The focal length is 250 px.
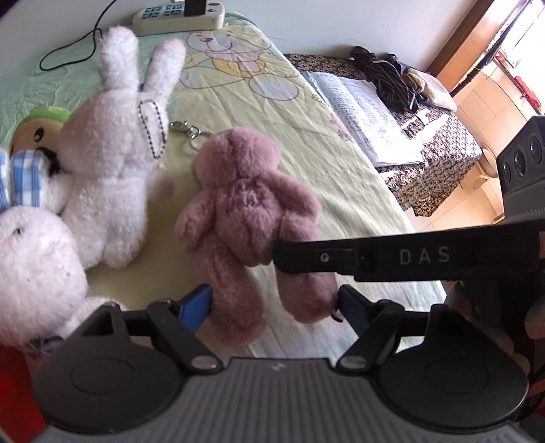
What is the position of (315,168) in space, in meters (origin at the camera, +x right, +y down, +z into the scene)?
(0.035, -0.058, 0.252)

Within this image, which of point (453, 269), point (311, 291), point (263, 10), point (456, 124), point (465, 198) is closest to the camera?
point (453, 269)

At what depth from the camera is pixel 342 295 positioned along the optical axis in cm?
13.8

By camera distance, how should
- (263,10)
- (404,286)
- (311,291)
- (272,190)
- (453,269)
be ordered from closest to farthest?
(453,269) < (311,291) < (272,190) < (404,286) < (263,10)

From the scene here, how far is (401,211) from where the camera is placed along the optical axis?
0.864 ft

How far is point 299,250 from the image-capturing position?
0.138m

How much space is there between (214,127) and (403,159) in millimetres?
416

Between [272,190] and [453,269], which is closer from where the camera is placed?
[453,269]

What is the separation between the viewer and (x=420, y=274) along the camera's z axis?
8.2 centimetres

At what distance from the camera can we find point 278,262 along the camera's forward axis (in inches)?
5.70

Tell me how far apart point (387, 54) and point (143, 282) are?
99.2cm

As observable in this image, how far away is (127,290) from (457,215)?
194.8cm

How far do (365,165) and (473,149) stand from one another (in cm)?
81.7

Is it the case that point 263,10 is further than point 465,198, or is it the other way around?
point 465,198

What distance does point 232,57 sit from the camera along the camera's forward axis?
308mm

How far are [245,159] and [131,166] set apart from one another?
0.243 feet

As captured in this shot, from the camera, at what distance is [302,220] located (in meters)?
0.159

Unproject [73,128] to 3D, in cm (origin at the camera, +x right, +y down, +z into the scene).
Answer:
(-12.1, -5.7, 10.2)

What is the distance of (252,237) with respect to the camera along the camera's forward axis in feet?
0.495

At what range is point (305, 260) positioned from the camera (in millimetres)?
135

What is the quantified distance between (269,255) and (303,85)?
0.270 meters

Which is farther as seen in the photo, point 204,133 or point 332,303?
point 204,133

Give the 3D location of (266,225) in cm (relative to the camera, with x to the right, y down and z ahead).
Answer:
(-0.9, 0.0, 15.3)
